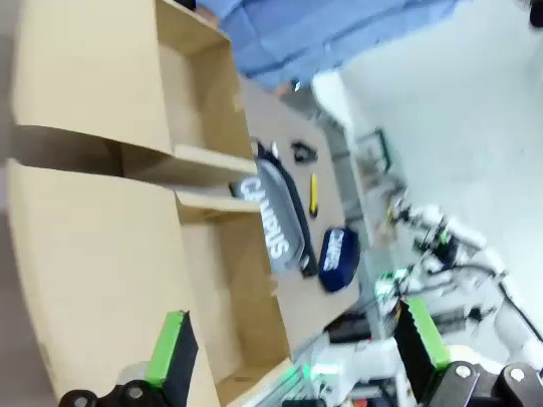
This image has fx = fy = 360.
The photo places the box at column 248, row 308 at a depth of 537 mm.
Measured from the camera, the closer of the point at column 478, row 117 and the point at column 3, row 380 is the point at column 3, row 380.
The point at column 541, row 155 lies at roughly 2803 mm from the camera.
The point at column 194, row 220 has a depth from the camera of 516 mm.
The box at column 248, row 308 and the point at column 541, row 155 are 3528 mm apart.
The scene depth at the point at column 110, row 217 is 262 mm.
In camera coordinates, the point at column 94, row 156 has a depth of 382 mm.
From the look of it, the point at column 242, row 156 is 552 mm from the camera.
